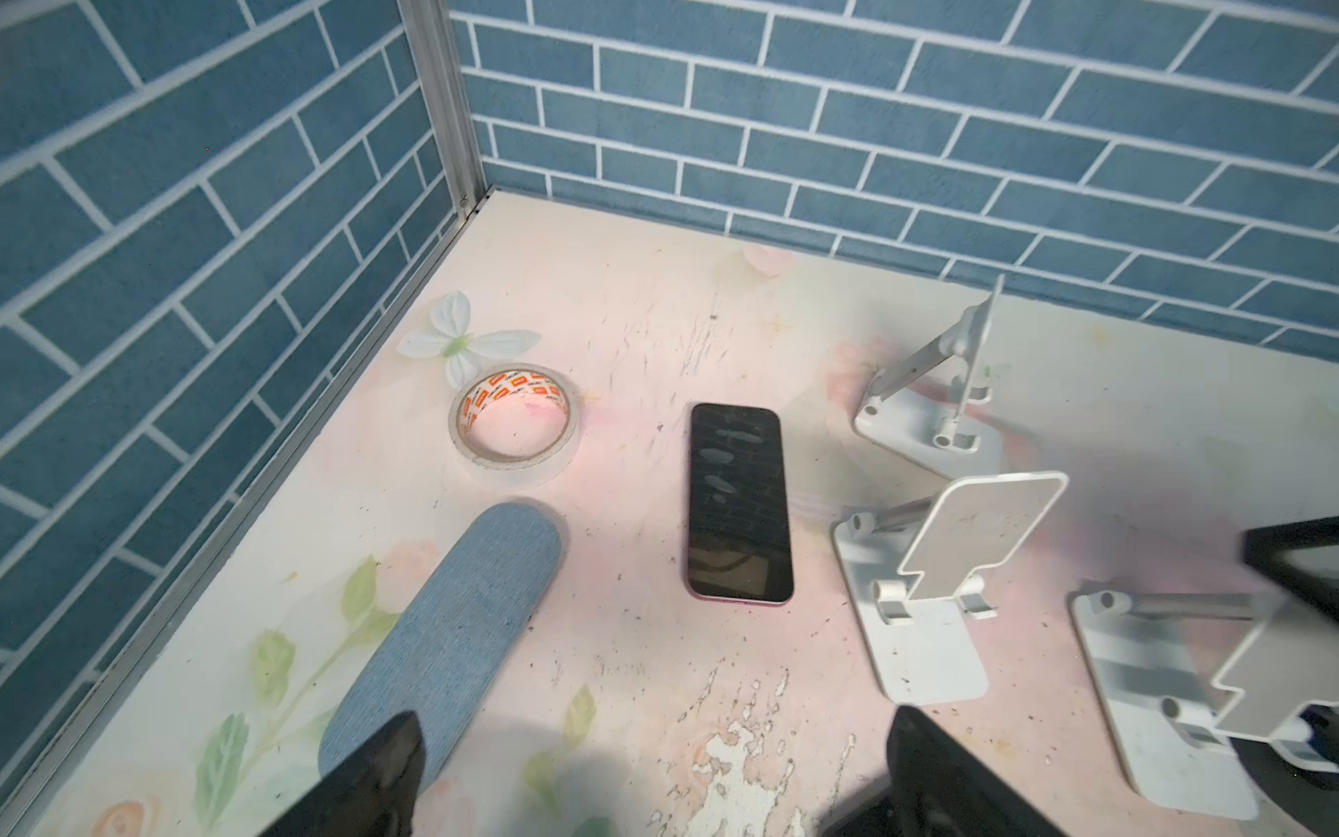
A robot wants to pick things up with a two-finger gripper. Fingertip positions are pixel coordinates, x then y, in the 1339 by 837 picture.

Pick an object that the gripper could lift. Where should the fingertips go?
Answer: [[953, 464], [1006, 571]]

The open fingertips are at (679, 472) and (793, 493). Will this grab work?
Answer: Yes

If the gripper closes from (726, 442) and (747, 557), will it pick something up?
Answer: No

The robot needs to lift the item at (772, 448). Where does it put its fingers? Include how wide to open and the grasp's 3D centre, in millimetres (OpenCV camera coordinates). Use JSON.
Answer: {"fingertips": [[675, 490], [796, 500]], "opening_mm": 90, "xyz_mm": [62, 27, 347]}

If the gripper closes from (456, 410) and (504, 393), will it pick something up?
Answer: No

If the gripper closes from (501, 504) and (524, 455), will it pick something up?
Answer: Yes

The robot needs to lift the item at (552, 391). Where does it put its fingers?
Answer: [[442, 452], [486, 439]]

